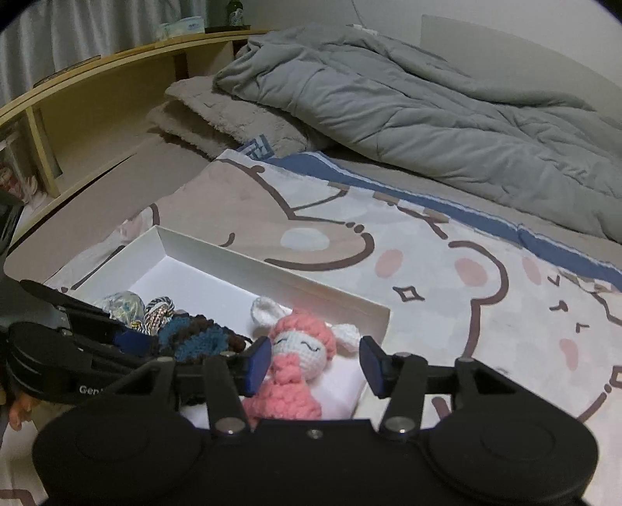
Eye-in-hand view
true distance the pink crochet bunny at pixel [296, 364] to the white box at pixel [272, 273]:
11 centimeters
the surface at [520, 224] ↔ the surface at [435, 360] distance:
34 centimeters
excess range of the white box at pixel [272, 273] relative to the pink crochet bunny at pixel [296, 364]:
9 centimeters
farthest of the surface at [435, 360] and the surface at [520, 224]:
the surface at [520, 224]
